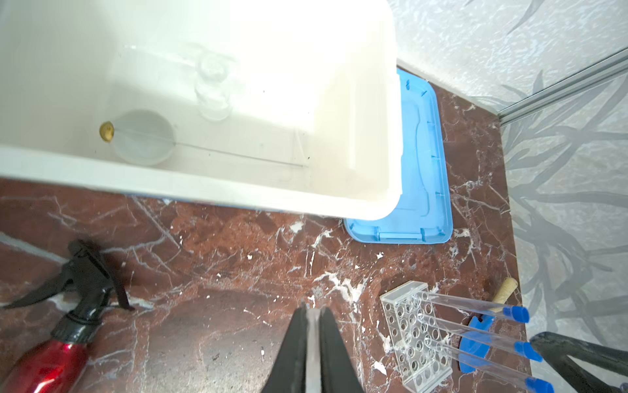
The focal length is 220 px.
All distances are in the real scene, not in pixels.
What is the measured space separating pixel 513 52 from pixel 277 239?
25.31 inches

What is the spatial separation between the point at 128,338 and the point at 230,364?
11.5cm

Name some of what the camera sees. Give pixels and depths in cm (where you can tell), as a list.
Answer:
- white round dish [142,136]: 25.8 cm
- clear rack [414,340]

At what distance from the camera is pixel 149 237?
263mm

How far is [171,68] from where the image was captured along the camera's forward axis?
0.31 metres

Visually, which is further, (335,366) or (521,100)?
(521,100)

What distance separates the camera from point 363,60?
0.864 ft

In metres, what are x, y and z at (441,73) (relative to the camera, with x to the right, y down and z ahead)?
(0.325, -0.289, 0.556)

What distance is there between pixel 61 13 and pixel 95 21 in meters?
0.05

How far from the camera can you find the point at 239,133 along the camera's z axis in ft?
1.07

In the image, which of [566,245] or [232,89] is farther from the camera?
[566,245]

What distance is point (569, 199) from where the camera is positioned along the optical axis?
0.52m

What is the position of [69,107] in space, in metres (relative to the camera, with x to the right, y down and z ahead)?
(-0.250, -0.084, 0.226)

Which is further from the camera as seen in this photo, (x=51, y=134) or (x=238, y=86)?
(x=238, y=86)

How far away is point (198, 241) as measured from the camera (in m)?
0.28

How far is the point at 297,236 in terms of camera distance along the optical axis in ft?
1.09

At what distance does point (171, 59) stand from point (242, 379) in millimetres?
408

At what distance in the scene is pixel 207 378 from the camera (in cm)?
25.9
